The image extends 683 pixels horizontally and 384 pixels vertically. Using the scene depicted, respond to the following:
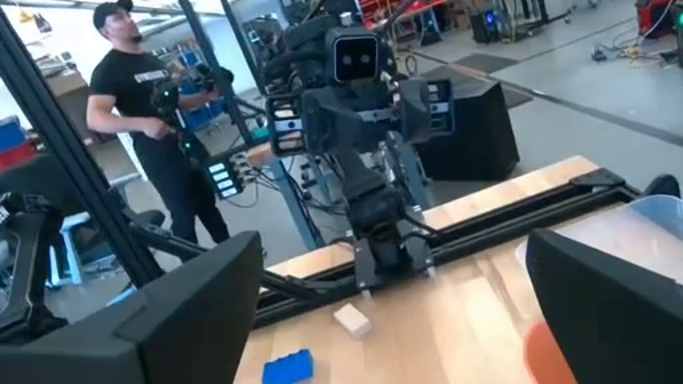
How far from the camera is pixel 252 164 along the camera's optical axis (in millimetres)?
1927

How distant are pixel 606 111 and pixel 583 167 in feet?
8.617

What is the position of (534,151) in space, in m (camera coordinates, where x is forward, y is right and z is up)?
(2.771, 1.268, 0.268)

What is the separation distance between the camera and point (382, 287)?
2.186ft

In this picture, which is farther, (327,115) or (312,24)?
(312,24)

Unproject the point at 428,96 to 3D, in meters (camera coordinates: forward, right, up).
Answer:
(0.426, 0.088, 0.096)

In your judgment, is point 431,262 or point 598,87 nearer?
point 431,262

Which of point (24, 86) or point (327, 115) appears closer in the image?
point (327, 115)

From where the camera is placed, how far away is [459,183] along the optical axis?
258.7cm

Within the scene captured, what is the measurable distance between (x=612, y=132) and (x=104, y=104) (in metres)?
2.811

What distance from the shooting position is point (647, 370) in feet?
0.226

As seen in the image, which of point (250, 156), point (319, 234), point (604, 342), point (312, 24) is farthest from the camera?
point (319, 234)

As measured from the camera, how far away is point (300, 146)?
0.433 metres

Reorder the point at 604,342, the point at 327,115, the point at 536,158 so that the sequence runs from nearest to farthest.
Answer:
the point at 604,342
the point at 327,115
the point at 536,158

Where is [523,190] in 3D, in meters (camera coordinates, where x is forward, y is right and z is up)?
(0.754, 0.324, 0.004)

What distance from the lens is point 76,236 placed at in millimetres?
2455

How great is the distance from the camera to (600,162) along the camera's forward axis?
235.3 cm

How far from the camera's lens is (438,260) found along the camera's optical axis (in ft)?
2.179

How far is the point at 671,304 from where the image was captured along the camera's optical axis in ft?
0.217

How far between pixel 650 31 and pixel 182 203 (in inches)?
162.34

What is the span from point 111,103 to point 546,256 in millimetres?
2147

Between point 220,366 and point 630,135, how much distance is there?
9.809 feet

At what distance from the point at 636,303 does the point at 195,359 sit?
74 mm
